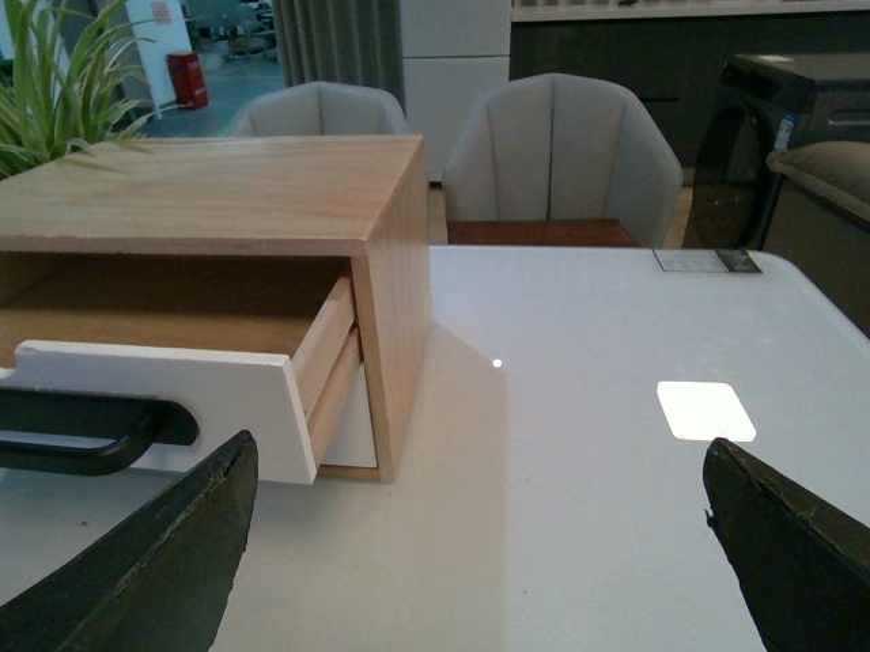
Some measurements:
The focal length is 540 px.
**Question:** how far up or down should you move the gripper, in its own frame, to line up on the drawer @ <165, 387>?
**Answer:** Down 3.3 inches

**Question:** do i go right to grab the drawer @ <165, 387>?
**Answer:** No

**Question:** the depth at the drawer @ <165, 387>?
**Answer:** 10.2 inches

